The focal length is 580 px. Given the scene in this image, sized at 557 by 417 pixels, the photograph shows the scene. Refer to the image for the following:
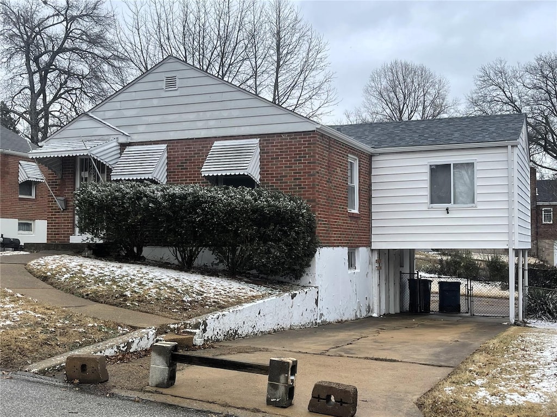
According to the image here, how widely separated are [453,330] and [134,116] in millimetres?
9455

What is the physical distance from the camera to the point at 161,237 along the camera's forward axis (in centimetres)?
1323

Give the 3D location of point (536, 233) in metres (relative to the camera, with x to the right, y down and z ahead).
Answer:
(20.63, 1.98, 46.34)

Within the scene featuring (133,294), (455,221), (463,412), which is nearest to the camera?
(463,412)

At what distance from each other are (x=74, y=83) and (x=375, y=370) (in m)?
32.5

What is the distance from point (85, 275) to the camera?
10.6 metres

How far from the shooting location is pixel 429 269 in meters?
29.7

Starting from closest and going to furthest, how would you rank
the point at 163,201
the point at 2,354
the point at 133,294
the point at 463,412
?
the point at 463,412 → the point at 2,354 → the point at 133,294 → the point at 163,201

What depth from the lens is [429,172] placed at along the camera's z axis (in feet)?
50.2

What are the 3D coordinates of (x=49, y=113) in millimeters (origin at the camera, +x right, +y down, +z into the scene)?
(-13514, -5608, 34250)

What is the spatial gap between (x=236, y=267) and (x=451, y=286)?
8726 millimetres

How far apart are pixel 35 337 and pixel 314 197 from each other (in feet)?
23.7

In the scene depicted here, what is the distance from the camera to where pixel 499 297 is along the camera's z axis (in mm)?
24703

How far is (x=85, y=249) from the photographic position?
13.2 metres

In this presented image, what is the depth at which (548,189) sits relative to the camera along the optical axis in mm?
47594

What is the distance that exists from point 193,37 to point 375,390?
99.3 feet

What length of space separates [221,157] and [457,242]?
255 inches

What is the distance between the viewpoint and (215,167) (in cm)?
1362

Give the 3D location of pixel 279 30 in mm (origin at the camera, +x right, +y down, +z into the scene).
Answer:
(78, -10220, 33156)

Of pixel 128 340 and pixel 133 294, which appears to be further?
pixel 133 294

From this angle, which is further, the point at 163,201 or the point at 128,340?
the point at 163,201

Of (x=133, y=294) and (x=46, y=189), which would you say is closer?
(x=133, y=294)

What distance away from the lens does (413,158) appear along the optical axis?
15.5 metres
